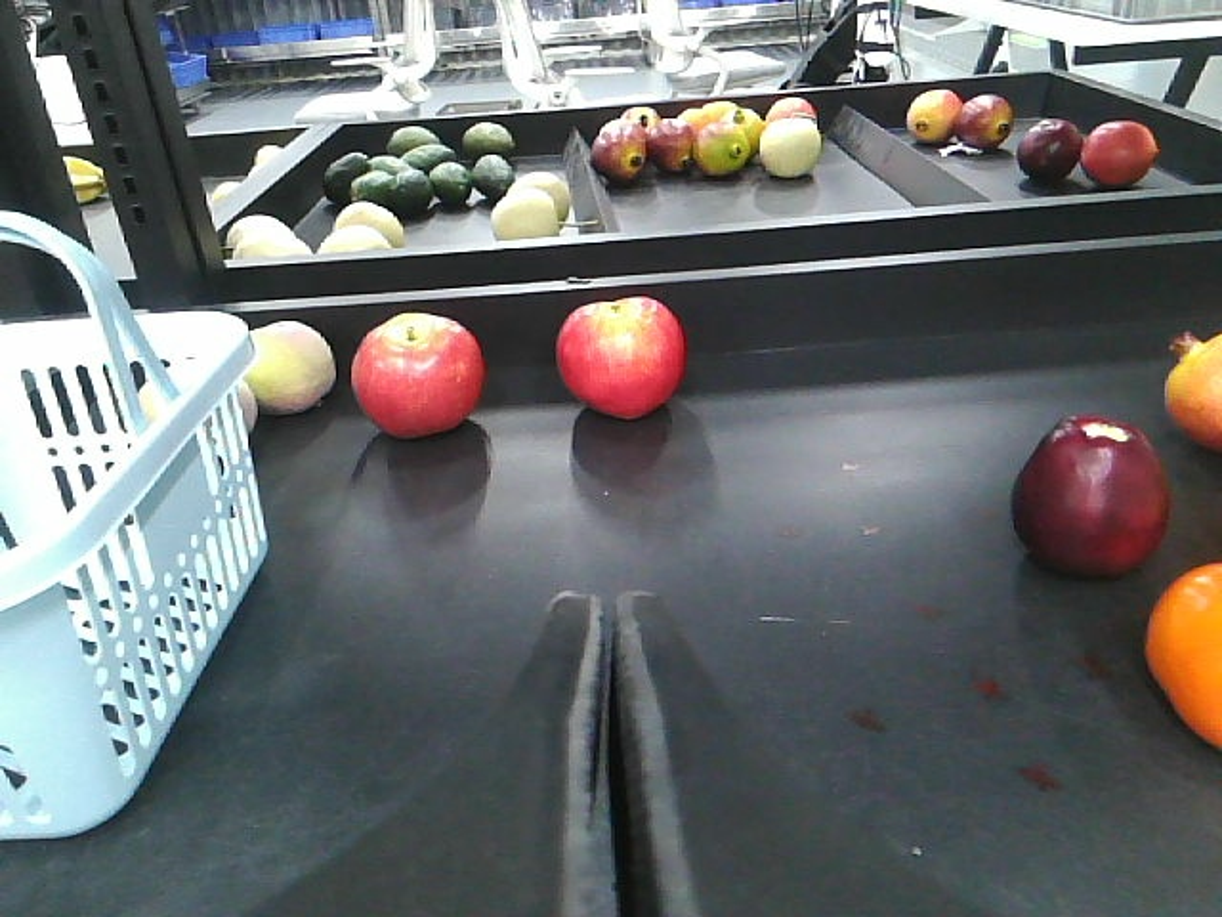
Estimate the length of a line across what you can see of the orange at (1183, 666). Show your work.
True size ≈ 6.5 cm
Opposite edges: (1183, 574), (1183, 721)
Size in pixels = 721 - 574 = 147 px
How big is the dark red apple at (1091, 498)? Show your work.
True size ≈ 8.6 cm
Opposite edges: (1091, 415), (1091, 575)
Size in pixels = 575 - 415 = 160 px
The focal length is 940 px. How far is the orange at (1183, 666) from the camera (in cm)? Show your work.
Distance = focal length * true size / size in pixels = 940 * 6.5 / 147 = 41.6 cm
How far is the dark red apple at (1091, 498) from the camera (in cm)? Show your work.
Distance = focal length * true size / size in pixels = 940 * 8.6 / 160 = 50.5 cm
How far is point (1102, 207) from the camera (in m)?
0.897
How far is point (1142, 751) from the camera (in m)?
0.422
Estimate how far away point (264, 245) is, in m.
0.962
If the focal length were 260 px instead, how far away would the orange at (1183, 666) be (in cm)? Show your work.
Distance = focal length * true size / size in pixels = 260 * 6.5 / 147 = 11.5 cm
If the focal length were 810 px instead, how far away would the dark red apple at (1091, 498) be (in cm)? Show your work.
Distance = focal length * true size / size in pixels = 810 * 8.6 / 160 = 43.5 cm
